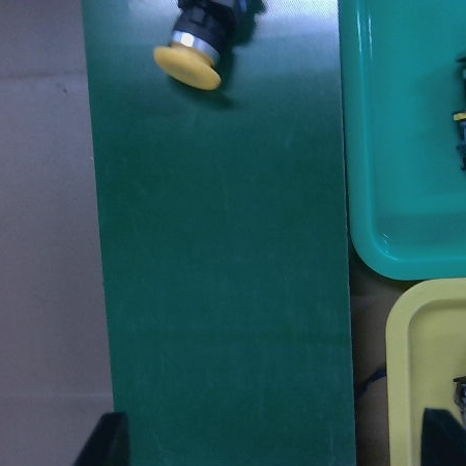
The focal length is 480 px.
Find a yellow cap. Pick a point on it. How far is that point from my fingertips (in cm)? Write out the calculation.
Where the fingertips would meet: at (273, 425), depth ≈ 16.0 cm
Yellow cap: at (187, 64), depth ≈ 25.6 cm
Ahead = object depth - fingertip depth = 25.6 - 16.0 = 9.6 cm
Right of the fingertips ≈ -3.9 cm
Down from the fingertips ≈ -15.7 cm
Total distance = √(ahead² + right² + down²) = √(9.6² + (-3.9)² + (-15.7)²) = 18.8 cm
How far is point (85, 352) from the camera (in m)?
0.377
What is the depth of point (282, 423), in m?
0.293
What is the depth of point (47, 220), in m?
0.369
